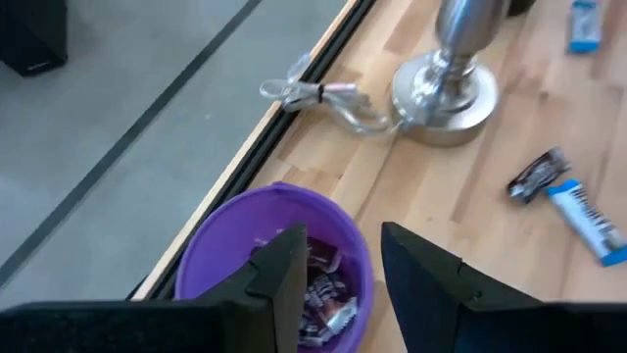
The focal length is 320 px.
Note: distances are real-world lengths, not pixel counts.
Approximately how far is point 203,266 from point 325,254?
112 millimetres

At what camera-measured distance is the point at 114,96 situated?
1648mm

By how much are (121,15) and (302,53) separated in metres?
1.223

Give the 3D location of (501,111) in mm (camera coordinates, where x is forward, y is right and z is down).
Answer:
(402, 236, -87)

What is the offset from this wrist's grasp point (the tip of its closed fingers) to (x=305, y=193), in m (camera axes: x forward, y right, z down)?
(0.150, -0.019, -0.008)

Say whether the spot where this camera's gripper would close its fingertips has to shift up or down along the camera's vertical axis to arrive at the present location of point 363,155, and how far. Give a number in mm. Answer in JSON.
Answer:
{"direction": "up", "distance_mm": 49}

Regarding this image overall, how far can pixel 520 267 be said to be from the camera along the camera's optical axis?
0.322 metres

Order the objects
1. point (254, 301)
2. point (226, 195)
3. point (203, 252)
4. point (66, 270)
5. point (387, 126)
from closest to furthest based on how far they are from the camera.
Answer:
point (254, 301) < point (203, 252) < point (226, 195) < point (387, 126) < point (66, 270)

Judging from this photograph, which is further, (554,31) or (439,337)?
(554,31)

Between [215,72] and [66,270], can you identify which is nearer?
[66,270]

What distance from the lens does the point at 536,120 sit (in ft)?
1.284

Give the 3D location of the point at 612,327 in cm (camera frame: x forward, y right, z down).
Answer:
(3.6, 3.4, 1.7)

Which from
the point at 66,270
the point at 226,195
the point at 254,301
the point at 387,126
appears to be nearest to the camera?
the point at 254,301

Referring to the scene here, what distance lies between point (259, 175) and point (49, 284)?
4.525 feet

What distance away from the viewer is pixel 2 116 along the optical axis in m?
1.665

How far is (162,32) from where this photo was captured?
1.827 meters

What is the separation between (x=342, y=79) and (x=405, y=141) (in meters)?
0.131

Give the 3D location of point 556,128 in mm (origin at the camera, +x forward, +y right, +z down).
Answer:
(383, 294, -62)

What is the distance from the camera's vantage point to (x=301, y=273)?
0.086 m

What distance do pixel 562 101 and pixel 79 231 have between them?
165.1 cm

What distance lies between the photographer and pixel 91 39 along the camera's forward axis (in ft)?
6.095

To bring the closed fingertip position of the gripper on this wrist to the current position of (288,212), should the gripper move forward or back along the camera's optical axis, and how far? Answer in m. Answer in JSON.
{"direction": "forward", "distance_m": 0.183}

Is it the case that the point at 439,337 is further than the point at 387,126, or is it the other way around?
the point at 387,126

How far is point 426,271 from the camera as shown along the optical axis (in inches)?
2.81

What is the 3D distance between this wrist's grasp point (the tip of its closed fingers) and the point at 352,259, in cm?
18.2

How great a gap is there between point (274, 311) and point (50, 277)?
5.424 feet

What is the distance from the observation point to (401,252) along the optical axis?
8.6 cm
